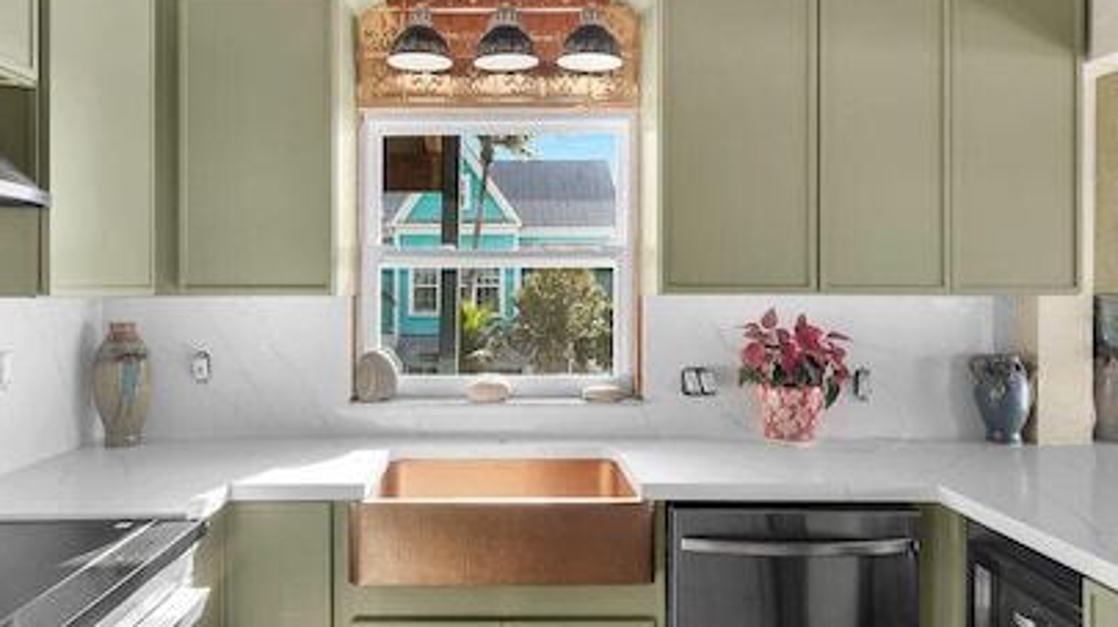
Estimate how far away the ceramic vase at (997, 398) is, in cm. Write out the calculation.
Opposite edges: (1002, 353), (1002, 444)
Physical size ≈ 26.4 cm
Size in pixels = 444 - 353 = 91 px
Focal length ≈ 930 px
Distance = focal length * physical size / size in pixels = 930 * 26.4 / 91 = 269.8 cm
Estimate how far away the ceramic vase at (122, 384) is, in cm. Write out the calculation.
Opposite edges: (122, 321), (122, 447)
Physical size ≈ 36.2 cm
Size in pixels = 447 - 321 = 126 px
Distance = focal length * physical size / size in pixels = 930 * 36.2 / 126 = 267.2 cm
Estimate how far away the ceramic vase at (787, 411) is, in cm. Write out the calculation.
Opposite edges: (757, 406), (827, 406)
Physical size ≈ 20.4 cm
Size in pixels = 827 - 757 = 70 px
Distance = focal length * physical size / size in pixels = 930 * 20.4 / 70 = 271.0 cm
